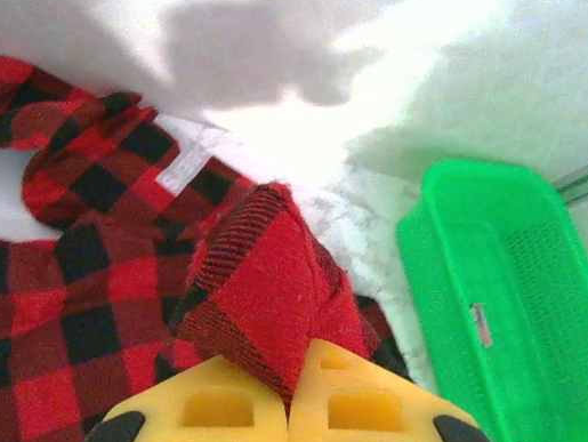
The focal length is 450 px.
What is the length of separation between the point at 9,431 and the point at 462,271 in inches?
20.54

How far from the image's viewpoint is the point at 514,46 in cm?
40.3

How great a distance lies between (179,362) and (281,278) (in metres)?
0.322

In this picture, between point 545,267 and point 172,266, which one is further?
point 545,267

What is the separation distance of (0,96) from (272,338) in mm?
416

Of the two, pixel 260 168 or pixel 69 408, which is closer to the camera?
pixel 69 408

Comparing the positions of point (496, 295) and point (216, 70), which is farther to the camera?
point (496, 295)

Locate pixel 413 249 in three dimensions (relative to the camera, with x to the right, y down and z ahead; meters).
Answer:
(0.140, 0.033, 0.524)

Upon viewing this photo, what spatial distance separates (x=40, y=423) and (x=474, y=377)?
0.381 m

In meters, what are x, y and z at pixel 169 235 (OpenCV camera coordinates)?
(-0.111, 0.013, 0.398)

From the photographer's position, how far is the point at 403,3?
35.7 centimetres

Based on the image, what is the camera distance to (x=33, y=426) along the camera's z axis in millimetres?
311

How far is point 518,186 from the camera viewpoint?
0.589 metres

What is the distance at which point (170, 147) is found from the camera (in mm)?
456

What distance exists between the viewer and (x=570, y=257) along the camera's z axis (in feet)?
1.915

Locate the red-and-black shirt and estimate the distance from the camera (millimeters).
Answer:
[260,275], 74 millimeters

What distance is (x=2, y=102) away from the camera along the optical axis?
383 mm

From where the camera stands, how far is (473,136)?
1.749ft
